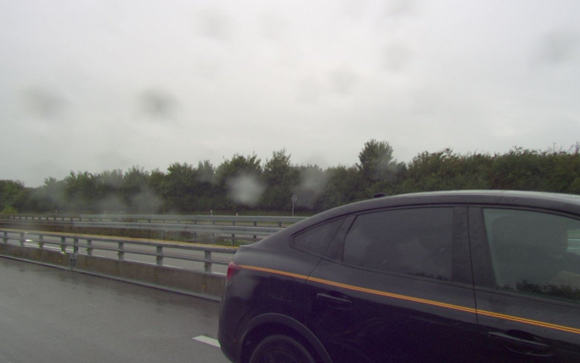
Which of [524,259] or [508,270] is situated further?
[508,270]

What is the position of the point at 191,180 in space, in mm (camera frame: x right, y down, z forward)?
(-13747, -82, 62349)

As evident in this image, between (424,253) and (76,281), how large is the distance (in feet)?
32.2

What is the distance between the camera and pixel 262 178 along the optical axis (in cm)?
5345

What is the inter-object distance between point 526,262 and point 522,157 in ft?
124

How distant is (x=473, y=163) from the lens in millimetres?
40027

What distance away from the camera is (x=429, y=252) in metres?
3.05

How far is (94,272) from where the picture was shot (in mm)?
9919

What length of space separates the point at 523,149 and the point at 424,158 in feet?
26.9

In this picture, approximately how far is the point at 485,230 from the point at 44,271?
38.7 feet

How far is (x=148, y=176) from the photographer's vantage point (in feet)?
243

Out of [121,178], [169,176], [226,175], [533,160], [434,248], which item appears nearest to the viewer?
[434,248]

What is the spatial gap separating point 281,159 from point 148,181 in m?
25.9

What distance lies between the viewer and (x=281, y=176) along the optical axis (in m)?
53.0

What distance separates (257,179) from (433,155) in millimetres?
22059

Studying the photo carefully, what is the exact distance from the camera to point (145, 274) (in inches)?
336

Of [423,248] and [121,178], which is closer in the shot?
[423,248]

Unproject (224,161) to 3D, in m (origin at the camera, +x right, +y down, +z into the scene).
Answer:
(-8.53, -2.54, 58.48)

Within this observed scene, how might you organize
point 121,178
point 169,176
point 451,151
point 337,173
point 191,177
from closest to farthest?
point 451,151
point 337,173
point 191,177
point 169,176
point 121,178

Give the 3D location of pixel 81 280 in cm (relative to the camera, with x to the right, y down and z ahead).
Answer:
(-484, 224, 1030)

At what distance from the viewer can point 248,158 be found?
5808 centimetres

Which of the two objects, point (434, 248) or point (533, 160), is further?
point (533, 160)

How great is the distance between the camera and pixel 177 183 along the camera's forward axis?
6347cm
